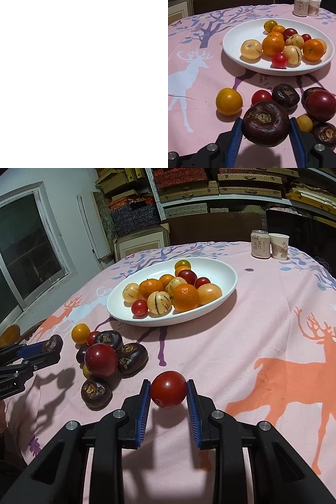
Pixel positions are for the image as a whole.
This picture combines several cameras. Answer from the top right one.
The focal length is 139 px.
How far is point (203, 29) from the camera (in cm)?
42.9
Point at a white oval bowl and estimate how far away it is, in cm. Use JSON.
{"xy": [236, 40], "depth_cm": 32.4}
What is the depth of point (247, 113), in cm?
11.7
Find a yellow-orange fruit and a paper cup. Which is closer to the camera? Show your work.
Yellow-orange fruit: at (228, 101), depth ≈ 17.4 cm
Paper cup: at (314, 6), depth ≈ 52.6 cm
Depths: 17.4 < 52.6
Closer to the camera: yellow-orange fruit
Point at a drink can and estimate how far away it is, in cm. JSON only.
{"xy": [300, 6], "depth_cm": 51.0}
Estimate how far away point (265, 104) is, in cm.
12.2
